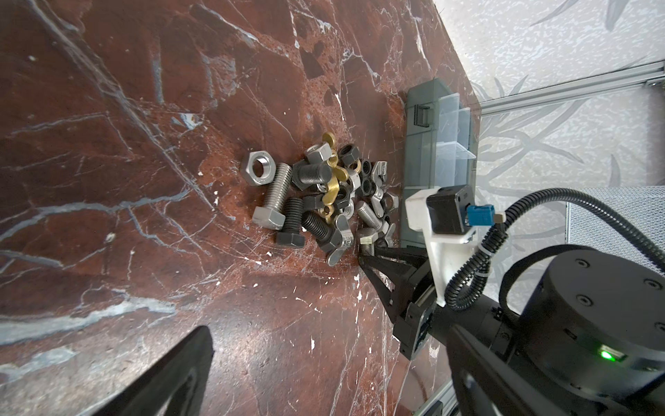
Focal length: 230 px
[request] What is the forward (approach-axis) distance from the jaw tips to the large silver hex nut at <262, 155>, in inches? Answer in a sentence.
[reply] Along where the gripper points, the separation between its tips and the large silver hex nut at <262, 155> is 4.5 inches.
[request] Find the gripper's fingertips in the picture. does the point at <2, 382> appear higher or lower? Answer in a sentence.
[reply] In the picture, the point at <2, 382> appears lower than the gripper's fingertips.
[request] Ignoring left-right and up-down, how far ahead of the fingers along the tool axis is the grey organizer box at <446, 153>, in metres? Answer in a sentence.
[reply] Moving straight along its axis, the tool tip reaches the level of the grey organizer box at <446, 153> after 0.312 metres.
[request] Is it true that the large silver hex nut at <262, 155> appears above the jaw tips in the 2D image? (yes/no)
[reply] Yes.
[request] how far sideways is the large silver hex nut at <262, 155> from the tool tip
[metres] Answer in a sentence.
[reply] The lateral offset of the large silver hex nut at <262, 155> from the gripper fingertips is 0.052 metres left.
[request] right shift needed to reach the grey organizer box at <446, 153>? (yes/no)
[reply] Yes
